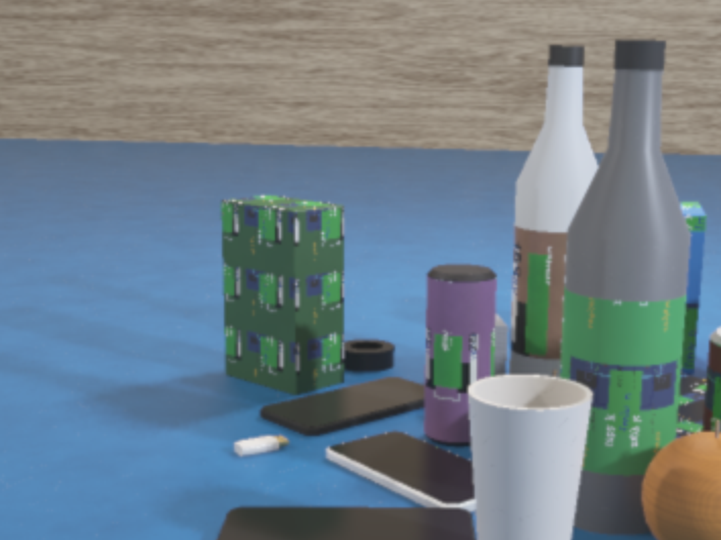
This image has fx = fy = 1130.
Find the depth of the spot at pixel x=192, y=214.
Answer:
212 cm
I need to know: is the phone at x=410, y=469 over 100 cm from the camera? (yes/no)
Answer:
no
What is the distance between the camera and the spot at pixel x=304, y=349?
Answer:
98 cm
Range to the spot at pixel x=371, y=453?
Answer:
81 cm
I want to know how far the box at x=284, y=292 is from the camera.
Answer:
98 cm
